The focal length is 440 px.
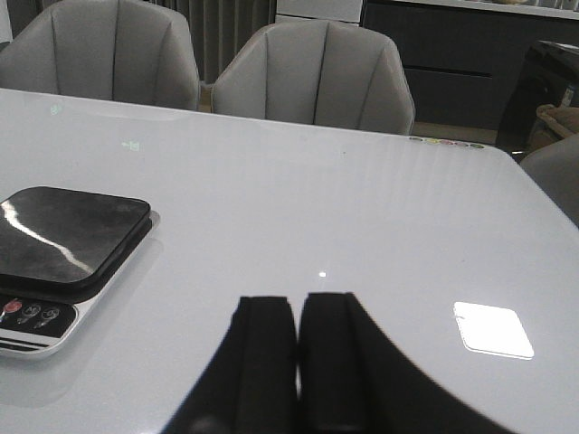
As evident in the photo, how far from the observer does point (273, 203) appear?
0.567m

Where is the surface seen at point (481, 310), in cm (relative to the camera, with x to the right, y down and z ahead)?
(18.1, 9.7, 41.8)

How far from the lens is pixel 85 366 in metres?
0.318

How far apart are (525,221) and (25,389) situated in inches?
22.91

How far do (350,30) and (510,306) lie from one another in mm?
862

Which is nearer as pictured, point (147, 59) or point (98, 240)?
point (98, 240)

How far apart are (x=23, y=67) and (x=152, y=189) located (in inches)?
29.41

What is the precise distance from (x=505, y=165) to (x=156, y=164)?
58.3 centimetres

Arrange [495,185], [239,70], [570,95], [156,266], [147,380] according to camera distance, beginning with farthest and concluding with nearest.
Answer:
1. [570,95]
2. [239,70]
3. [495,185]
4. [156,266]
5. [147,380]

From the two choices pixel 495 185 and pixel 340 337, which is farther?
pixel 495 185

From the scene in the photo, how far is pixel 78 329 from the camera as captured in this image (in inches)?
12.78

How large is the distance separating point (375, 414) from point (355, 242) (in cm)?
43.4

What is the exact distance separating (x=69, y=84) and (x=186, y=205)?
801 millimetres

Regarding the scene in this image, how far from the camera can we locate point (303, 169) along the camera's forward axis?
2.221ft

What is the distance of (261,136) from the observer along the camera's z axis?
2.622 ft

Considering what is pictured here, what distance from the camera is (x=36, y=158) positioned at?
24.47 inches

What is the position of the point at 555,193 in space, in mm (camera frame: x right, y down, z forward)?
(422, -20, 705)

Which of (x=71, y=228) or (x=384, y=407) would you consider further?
(x=71, y=228)

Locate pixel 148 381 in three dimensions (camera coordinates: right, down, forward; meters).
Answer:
(-0.096, 0.121, 0.312)

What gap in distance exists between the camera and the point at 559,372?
14.05 inches

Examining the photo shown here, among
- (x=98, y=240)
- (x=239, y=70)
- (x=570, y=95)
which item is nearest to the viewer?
(x=98, y=240)

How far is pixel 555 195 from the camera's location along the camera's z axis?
704 millimetres

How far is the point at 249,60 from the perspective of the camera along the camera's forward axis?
1.086 meters
